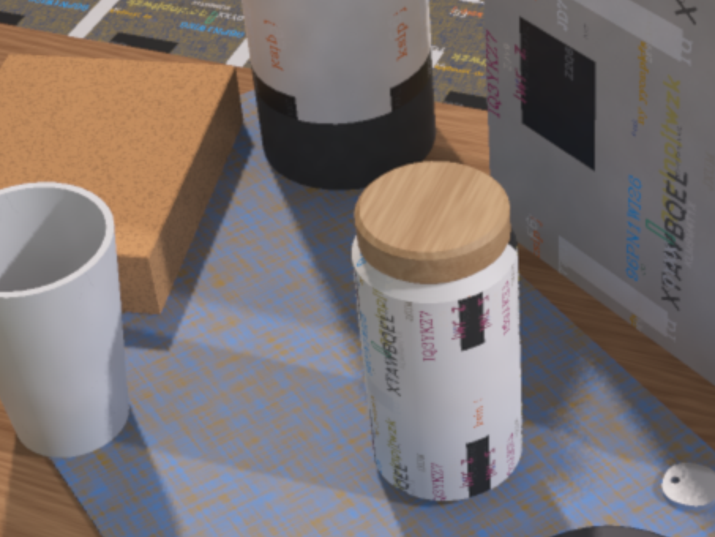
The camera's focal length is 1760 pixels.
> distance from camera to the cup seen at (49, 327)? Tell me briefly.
I'd estimate 67.9 cm.
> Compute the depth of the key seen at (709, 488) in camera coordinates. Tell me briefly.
Maybe 69.1 cm.
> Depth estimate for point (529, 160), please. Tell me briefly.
Close to 78.1 cm.
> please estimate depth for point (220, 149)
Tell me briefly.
Roughly 87.2 cm.
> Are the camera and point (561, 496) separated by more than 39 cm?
Yes
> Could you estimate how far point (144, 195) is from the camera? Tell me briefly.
81.1 cm from the camera.
